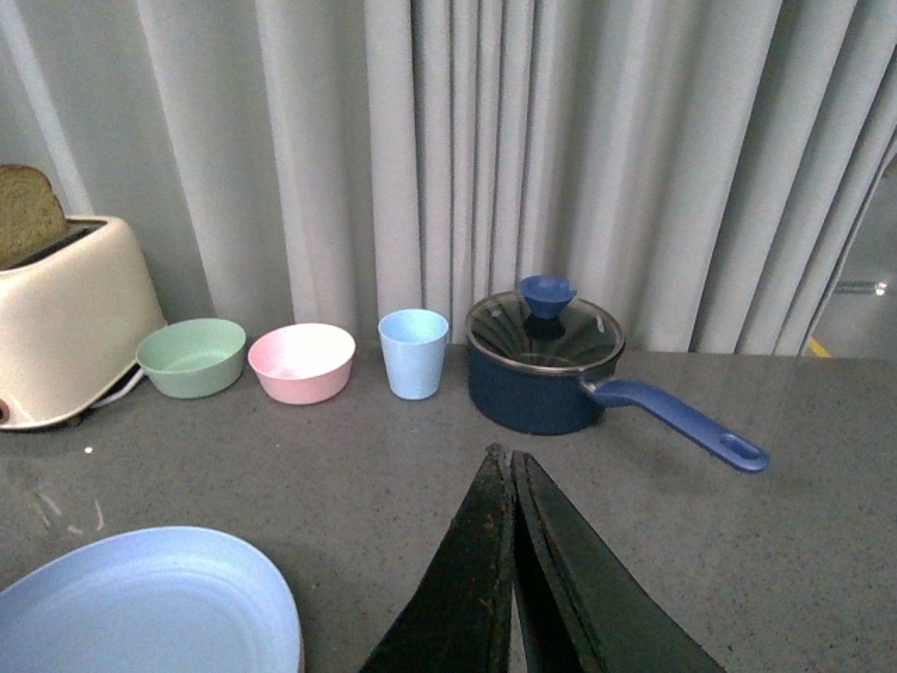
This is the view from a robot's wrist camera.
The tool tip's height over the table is 30.3 centimeters.
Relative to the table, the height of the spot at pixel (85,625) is 1.5 centimeters.
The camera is 37.4 centimeters above the table.
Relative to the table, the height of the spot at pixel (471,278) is 9.2 centimeters.
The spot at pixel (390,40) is 35.0 centimeters above the table.
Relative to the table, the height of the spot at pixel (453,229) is 15.5 centimeters.
